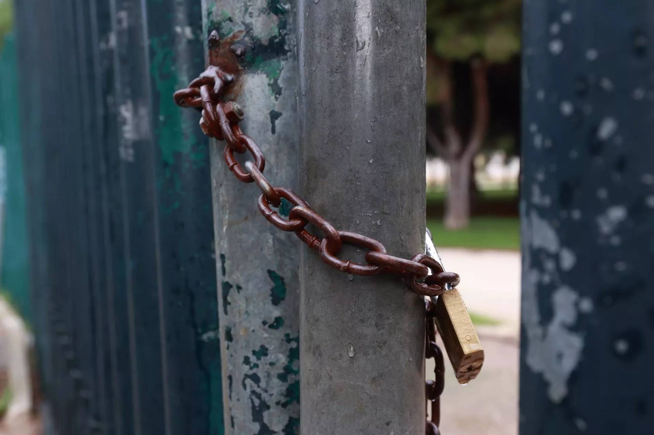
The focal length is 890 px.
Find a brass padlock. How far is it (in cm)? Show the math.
Position in the image: (456, 328)
Edge pixels: (427, 229), (471, 379)
Size in the image = sqrt((471 - 427)^2 + (379 - 229)^2) = 156 px
Physical size ≈ 7.5 cm
Distance from the camera = focal length * physical size / size in the image = 890 * 7.5 / 156 = 42.8 cm
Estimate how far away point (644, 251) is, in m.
0.41
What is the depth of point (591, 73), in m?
0.42
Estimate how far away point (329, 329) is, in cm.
40.6
